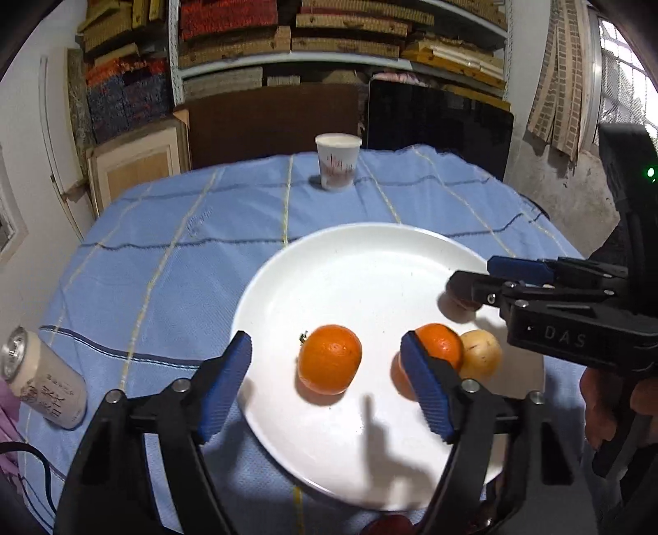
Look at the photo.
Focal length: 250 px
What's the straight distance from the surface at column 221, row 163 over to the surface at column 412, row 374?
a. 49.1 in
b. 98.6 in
a
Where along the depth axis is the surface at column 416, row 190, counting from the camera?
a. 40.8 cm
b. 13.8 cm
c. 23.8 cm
a
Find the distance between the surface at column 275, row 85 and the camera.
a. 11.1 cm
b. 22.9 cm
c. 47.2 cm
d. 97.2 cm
d
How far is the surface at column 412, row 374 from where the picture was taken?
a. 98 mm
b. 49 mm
a
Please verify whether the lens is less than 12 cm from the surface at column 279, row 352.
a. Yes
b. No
b
